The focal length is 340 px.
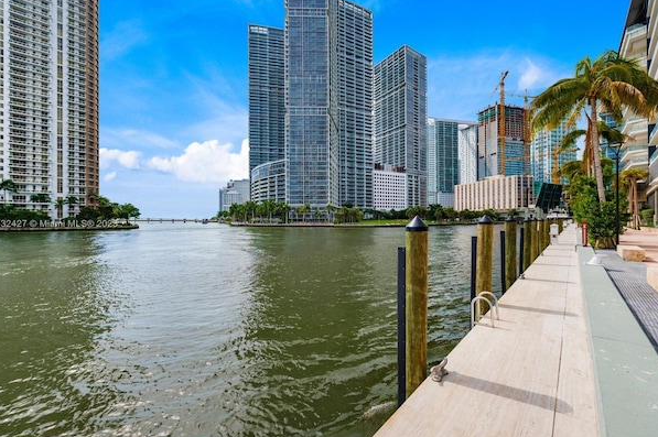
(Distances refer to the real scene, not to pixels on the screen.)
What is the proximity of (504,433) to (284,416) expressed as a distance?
370cm

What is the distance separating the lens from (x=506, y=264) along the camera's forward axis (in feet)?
38.0

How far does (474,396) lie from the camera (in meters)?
3.90

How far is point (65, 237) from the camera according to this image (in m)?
66.0

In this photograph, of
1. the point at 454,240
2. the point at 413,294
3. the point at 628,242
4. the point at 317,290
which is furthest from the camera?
the point at 454,240

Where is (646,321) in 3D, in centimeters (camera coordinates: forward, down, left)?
(630, 193, -591)

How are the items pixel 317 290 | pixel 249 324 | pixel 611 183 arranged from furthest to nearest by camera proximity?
1. pixel 611 183
2. pixel 317 290
3. pixel 249 324

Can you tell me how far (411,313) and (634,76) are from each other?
72.9 feet

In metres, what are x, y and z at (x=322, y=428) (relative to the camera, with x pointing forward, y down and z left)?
(5.36, 3.35, 0.11)

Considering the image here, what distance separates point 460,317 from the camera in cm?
1087

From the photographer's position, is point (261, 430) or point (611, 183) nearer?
point (261, 430)

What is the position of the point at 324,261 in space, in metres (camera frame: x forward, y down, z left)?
(26.58, 3.38, 0.35)

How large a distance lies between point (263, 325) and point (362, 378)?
4.74 meters

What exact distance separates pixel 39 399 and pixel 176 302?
25.1ft

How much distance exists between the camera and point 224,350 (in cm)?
876

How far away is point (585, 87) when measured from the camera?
63.3ft

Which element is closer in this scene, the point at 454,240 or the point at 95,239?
the point at 454,240

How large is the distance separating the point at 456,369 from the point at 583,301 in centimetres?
490

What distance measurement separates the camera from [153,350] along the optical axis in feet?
29.0

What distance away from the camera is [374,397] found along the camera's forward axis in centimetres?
617

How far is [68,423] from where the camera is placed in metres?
5.74

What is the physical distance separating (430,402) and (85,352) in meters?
9.10

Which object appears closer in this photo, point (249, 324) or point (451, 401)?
point (451, 401)
